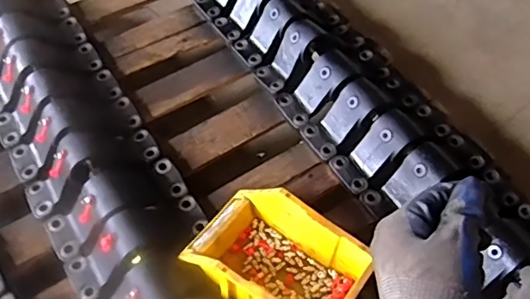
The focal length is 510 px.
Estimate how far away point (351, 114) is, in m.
0.871
